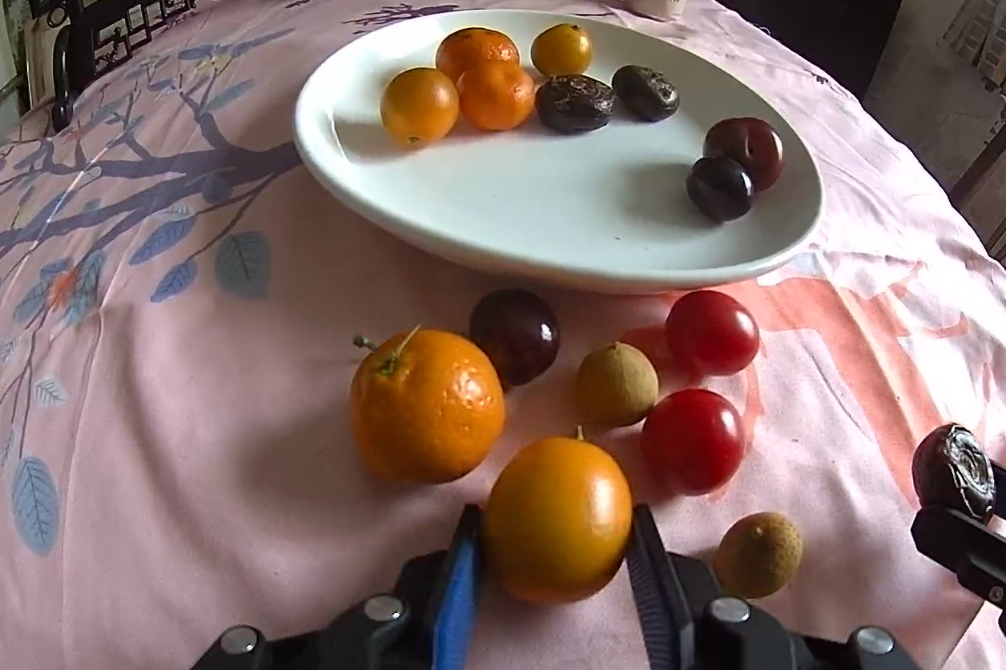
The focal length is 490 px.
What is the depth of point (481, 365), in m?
0.119
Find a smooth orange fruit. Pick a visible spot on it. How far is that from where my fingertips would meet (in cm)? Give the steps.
Where the fingertips would meet: pixel (553, 519), depth ≈ 13.1 cm
Smooth orange fruit: pixel (556, 517), depth ≈ 10.1 cm
Forward = object depth - fingertip depth = 10.1 - 13.1 = -3.0 cm
Right of the fingertips ≈ 0.1 cm
Down from the fingertips ≈ -0.8 cm
Total distance = √(forward² + right² + down²) = √((-3.0)² + 0.1² + (-0.8)²) = 3.1 cm
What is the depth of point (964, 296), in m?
0.234
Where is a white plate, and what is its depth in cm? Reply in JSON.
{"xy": [596, 210], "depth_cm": 19.5}
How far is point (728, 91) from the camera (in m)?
0.249
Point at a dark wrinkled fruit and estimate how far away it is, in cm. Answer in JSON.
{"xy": [952, 474], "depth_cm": 11.4}
